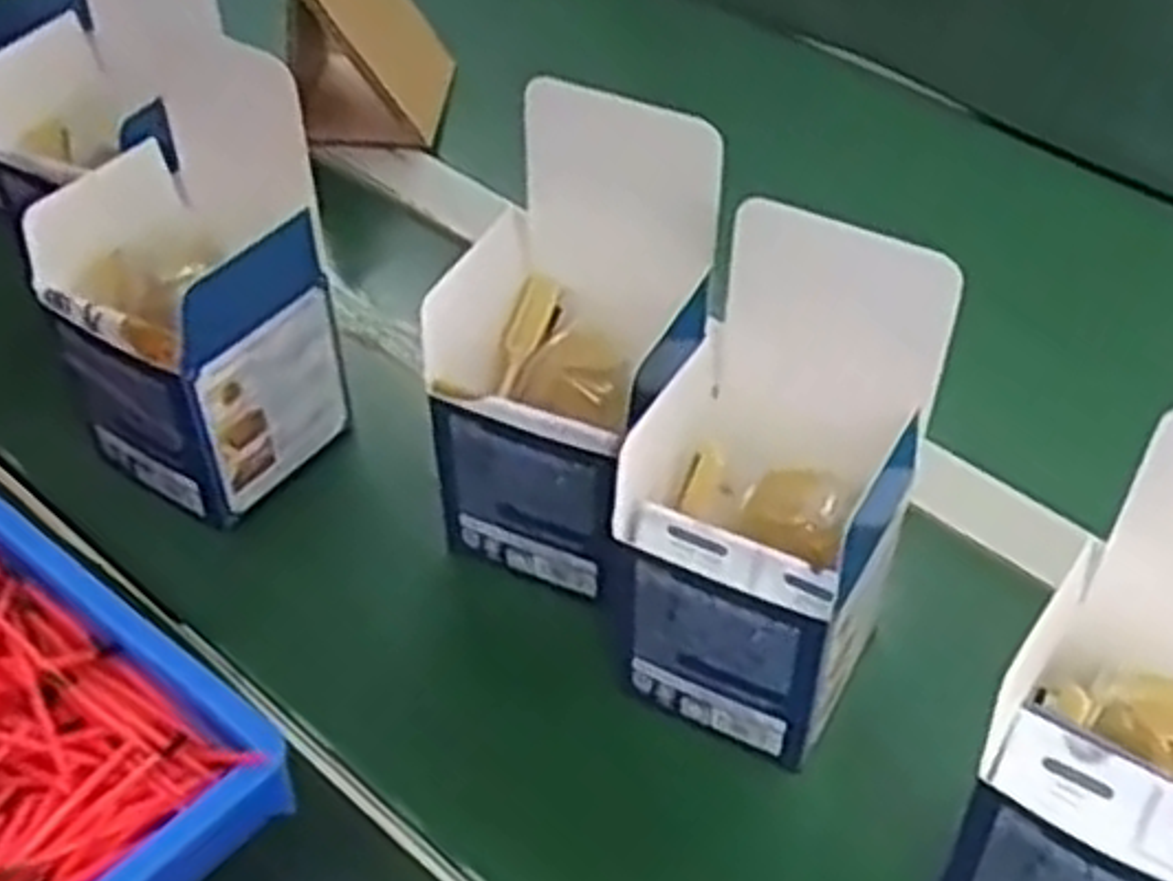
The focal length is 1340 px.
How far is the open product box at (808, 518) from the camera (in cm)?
47.7
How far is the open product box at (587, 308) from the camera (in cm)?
53.2
